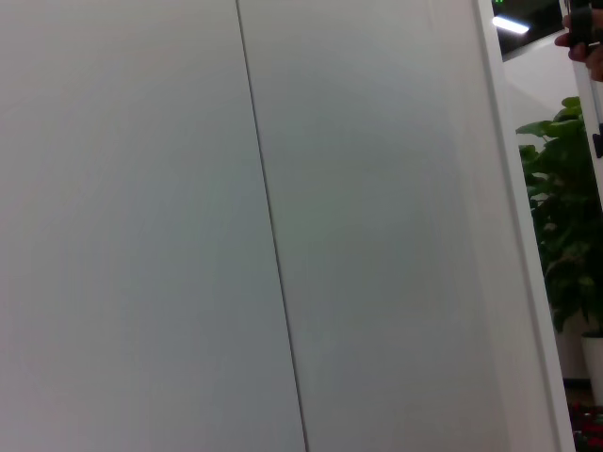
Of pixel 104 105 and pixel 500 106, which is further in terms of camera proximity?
pixel 500 106

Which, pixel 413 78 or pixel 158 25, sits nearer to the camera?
pixel 158 25

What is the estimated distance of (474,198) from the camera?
92.3 cm

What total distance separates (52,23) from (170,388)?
0.36 metres

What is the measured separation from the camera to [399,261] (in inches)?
31.07

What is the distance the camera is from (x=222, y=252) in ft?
2.01

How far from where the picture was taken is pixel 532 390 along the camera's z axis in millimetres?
956

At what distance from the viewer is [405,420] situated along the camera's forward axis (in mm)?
756

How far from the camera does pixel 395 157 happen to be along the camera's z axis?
32.06 inches

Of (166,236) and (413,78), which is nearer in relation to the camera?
(166,236)

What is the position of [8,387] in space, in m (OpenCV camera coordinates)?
(-0.243, 0.130, 0.468)

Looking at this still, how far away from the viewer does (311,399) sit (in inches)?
26.13

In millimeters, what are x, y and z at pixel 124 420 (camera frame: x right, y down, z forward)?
(-166, 175, 522)

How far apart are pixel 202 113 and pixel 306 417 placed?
0.36 meters

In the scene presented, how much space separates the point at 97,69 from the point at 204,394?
1.104 ft

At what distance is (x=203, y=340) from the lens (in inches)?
23.01

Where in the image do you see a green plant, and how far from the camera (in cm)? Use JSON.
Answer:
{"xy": [565, 217], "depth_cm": 223.3}

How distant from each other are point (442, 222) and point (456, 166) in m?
0.10
